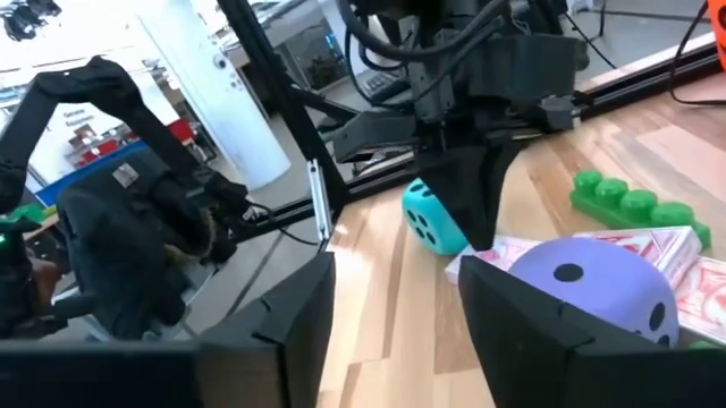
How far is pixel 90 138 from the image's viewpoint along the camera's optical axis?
17.950ft

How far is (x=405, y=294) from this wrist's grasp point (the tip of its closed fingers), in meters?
0.31

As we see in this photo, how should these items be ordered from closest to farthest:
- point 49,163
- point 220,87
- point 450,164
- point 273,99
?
point 450,164 < point 273,99 < point 220,87 < point 49,163

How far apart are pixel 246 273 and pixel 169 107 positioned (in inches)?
134.19

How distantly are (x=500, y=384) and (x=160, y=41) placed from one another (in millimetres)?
4637

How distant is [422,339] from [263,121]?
174.59 inches

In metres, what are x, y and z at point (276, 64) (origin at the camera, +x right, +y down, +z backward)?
(-0.145, -0.235, -0.610)

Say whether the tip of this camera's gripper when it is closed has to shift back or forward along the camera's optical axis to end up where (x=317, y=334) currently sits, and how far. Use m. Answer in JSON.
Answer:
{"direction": "back", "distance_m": 0.027}

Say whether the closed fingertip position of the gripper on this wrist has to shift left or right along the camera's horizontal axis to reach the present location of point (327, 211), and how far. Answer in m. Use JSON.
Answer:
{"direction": "left", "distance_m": 0.074}

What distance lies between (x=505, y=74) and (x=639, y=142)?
1.213 feet

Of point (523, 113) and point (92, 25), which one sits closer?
point (523, 113)

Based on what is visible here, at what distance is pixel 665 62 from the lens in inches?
22.18

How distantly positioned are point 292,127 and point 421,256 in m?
0.34

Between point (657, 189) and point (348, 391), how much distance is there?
1.194ft

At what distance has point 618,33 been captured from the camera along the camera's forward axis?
12.088ft

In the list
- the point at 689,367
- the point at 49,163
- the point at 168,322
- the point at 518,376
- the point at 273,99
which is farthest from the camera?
the point at 49,163

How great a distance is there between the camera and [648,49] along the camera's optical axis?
3.01 metres

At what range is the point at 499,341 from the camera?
0.263 ft

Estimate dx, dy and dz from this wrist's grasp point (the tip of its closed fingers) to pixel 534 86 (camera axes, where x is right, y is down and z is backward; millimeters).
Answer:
(79, -81, -84)

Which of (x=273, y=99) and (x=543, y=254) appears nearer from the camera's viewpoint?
(x=543, y=254)

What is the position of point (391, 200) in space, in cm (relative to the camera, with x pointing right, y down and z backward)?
(4.9, -1.0, -64.0)

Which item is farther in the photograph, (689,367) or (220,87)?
(220,87)

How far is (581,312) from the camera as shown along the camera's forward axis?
0.230ft

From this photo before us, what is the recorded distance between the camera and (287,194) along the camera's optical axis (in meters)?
3.91

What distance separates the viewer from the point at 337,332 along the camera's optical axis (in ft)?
1.34

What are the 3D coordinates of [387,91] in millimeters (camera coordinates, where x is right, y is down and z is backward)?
(69, -335, -1075)

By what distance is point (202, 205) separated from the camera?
0.75 meters
